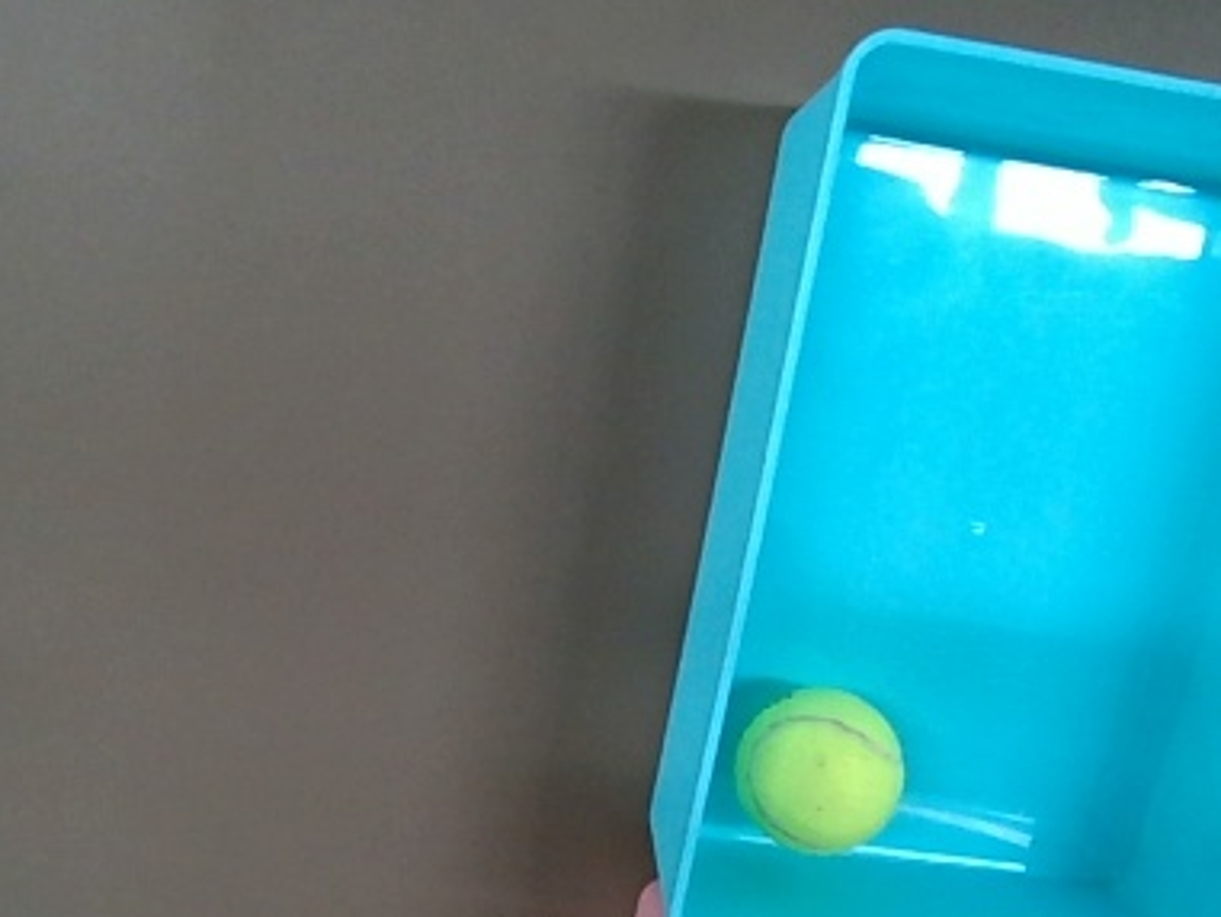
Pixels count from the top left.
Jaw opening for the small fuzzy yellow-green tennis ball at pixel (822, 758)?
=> around 0.062 m
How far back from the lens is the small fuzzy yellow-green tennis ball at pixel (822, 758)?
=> around 0.471 m
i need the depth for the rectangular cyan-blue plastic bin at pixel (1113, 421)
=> around 0.498 m
